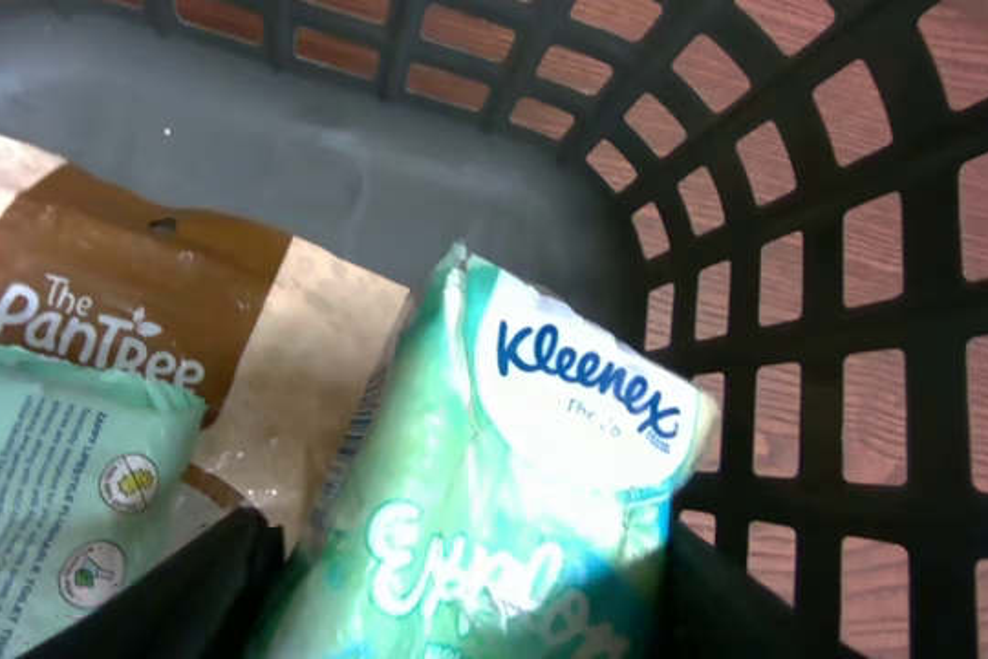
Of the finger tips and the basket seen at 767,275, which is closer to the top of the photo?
The basket seen at 767,275.
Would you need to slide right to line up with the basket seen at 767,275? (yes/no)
yes
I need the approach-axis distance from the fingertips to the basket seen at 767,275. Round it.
About 7 centimetres.
